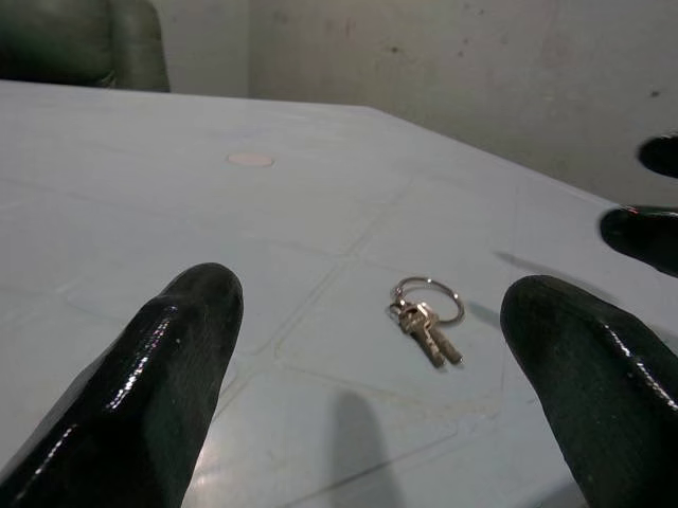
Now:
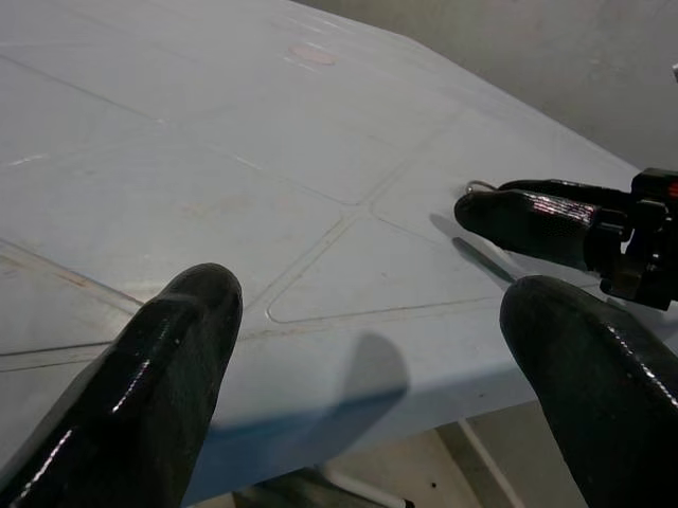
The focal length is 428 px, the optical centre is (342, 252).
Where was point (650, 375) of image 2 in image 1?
on the gripper
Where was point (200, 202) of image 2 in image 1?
hidden
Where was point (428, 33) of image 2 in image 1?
[386, 99]
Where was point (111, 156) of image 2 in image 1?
out of view
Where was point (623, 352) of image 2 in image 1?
on the gripper
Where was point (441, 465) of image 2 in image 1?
out of view
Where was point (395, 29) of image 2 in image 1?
[356, 100]
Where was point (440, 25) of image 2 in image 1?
[396, 90]
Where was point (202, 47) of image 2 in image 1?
[126, 182]
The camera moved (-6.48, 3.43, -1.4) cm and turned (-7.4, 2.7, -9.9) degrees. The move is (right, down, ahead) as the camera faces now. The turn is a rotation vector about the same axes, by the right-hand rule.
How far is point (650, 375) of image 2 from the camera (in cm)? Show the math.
In image 1: it moves with the camera, so can't triangulate
Estimated depth ≈ 6.2 cm
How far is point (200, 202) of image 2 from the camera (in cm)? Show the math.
In image 1: hidden, so can't triangulate
Estimated depth ≈ 17.5 cm
